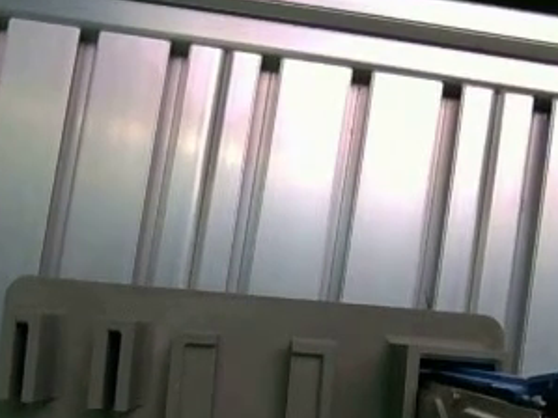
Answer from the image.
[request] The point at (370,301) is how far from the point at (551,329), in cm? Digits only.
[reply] 7.8
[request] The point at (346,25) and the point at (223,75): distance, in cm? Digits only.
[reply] 5.8
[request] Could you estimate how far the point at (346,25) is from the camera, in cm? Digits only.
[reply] 33.0
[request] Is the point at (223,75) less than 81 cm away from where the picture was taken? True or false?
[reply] true
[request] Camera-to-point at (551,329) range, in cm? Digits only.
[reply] 30.9
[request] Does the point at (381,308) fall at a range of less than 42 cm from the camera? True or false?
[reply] true
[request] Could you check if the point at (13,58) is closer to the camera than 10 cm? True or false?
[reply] false
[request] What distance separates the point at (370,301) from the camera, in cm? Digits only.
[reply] 30.8
